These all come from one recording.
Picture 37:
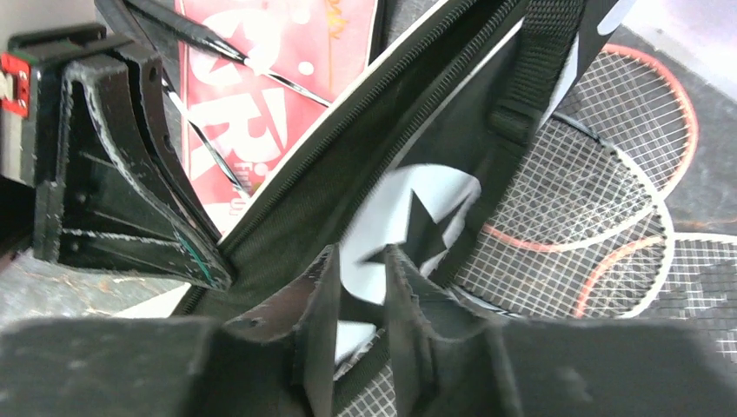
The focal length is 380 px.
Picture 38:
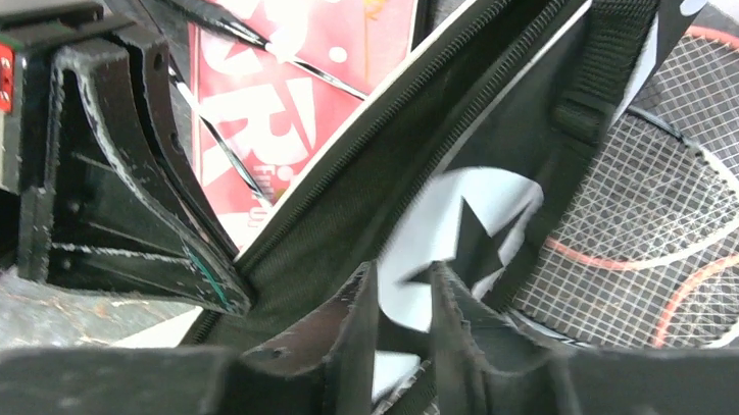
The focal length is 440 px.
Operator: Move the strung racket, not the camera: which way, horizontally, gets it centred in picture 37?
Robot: left
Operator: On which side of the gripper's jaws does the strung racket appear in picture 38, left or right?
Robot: right
